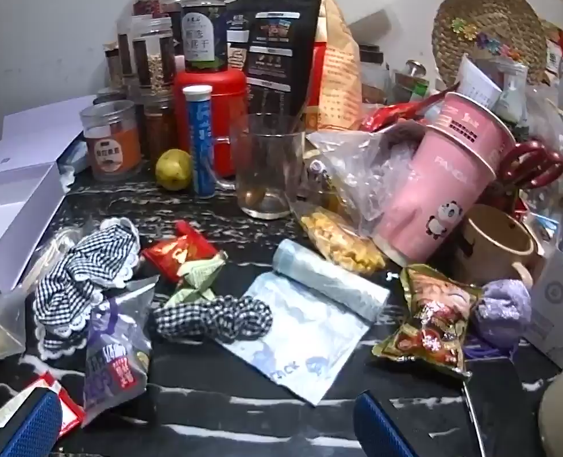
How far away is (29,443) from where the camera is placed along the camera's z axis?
0.207 feet

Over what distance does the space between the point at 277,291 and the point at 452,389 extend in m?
0.179

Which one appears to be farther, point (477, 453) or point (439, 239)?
point (439, 239)

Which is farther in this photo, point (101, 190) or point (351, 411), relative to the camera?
point (101, 190)

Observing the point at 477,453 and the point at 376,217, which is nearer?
the point at 477,453

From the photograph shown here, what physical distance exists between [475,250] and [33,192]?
0.500 meters

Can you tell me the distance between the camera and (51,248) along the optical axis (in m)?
0.279

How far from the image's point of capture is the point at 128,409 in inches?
8.34

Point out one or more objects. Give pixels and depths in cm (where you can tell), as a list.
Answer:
- purple packet (118, 353): 20.3 cm
- glass mug (267, 170)
- fuzzy purple ball (502, 308): 27.8 cm
- smaller dark checked scrunchie (215, 319): 26.2 cm
- pink cup (439, 187): 31.1 cm
- snack bag (434, 325): 26.5 cm

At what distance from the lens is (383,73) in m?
0.564

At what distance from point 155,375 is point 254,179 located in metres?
0.240

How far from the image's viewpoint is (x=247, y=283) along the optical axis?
0.334m

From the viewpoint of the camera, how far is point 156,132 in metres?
0.500

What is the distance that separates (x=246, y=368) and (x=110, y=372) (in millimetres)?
104

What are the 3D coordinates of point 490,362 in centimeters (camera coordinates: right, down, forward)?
(20.5, 11.3, 27.6)

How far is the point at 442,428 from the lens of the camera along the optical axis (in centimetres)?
22.1

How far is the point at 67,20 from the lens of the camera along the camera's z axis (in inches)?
20.83

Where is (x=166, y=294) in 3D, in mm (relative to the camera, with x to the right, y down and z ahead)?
(-106, 60, 312)
